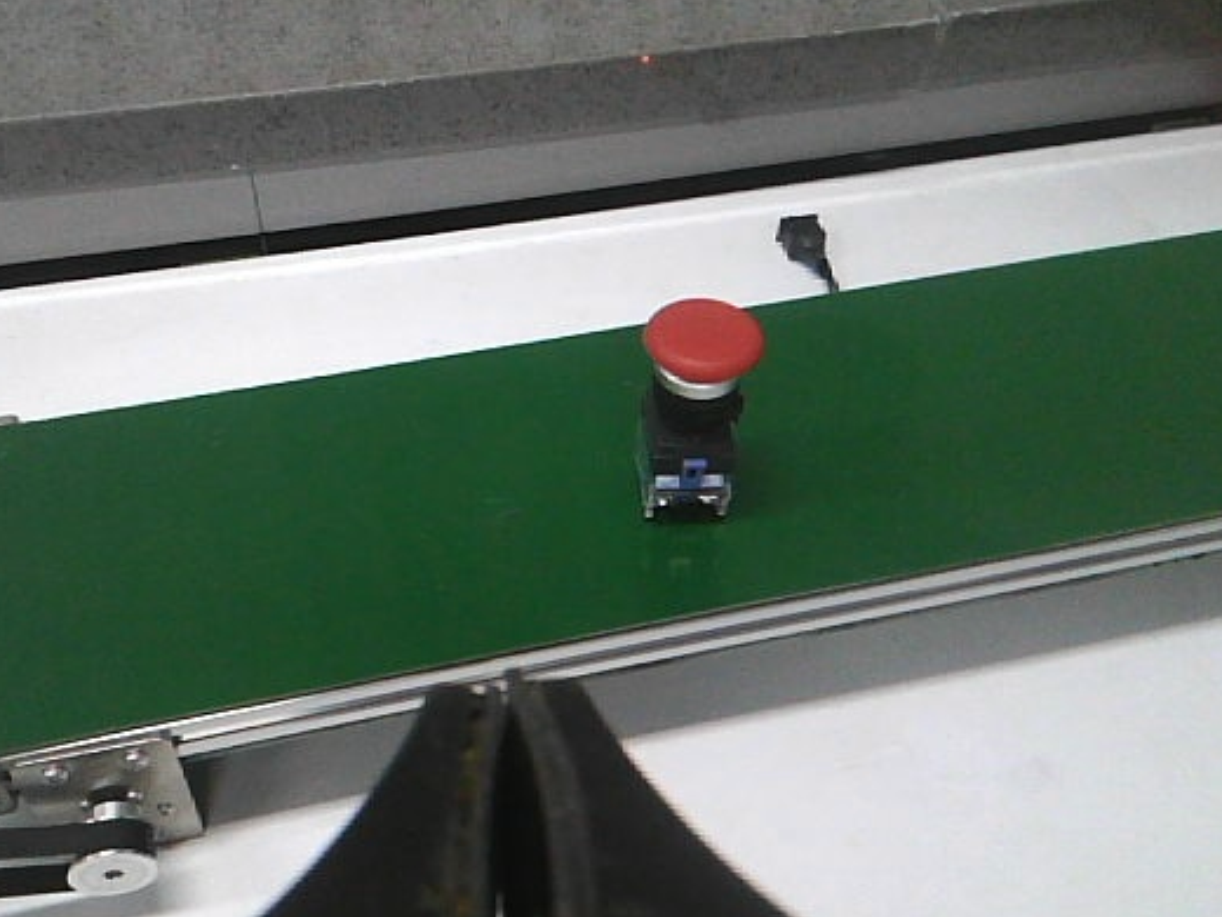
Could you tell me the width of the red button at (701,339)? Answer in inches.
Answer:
about 1.5 inches
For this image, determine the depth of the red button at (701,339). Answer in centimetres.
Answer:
about 36.1 centimetres
